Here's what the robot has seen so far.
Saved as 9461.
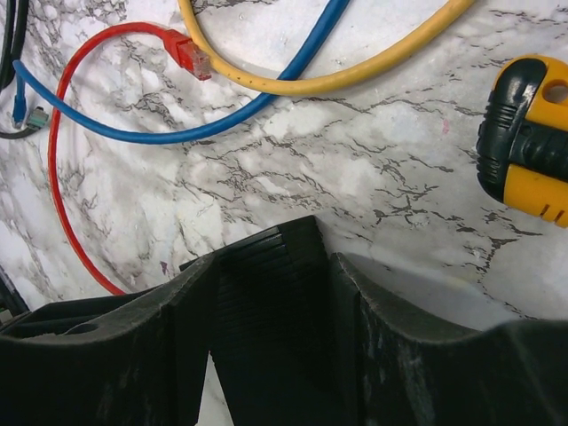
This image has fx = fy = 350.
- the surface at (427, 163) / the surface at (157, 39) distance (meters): 0.174
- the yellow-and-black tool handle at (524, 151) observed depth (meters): 0.090
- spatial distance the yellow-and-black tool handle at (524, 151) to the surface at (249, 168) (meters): 0.118
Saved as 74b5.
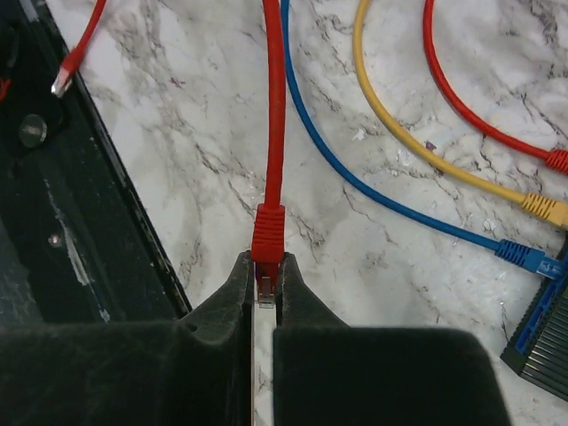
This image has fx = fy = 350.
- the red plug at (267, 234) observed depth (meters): 0.135
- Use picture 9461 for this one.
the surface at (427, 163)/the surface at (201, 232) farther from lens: surface at (201, 232)
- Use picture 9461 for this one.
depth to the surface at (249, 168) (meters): 0.176
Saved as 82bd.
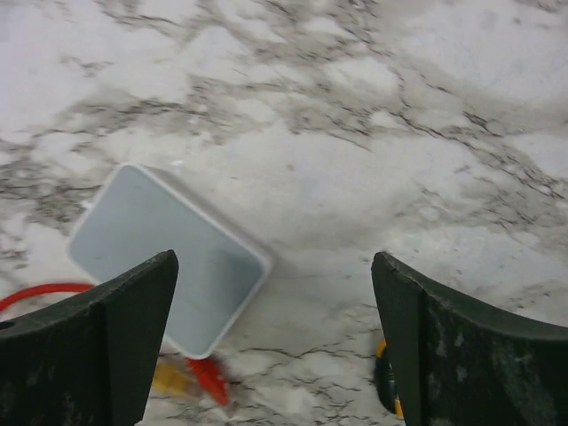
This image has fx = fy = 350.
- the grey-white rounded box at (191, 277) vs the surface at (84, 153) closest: grey-white rounded box at (191, 277)
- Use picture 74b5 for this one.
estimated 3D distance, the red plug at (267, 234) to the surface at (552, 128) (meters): 0.195
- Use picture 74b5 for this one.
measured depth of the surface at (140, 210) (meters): 0.287
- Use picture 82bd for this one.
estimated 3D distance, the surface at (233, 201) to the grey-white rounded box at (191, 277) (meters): 0.051
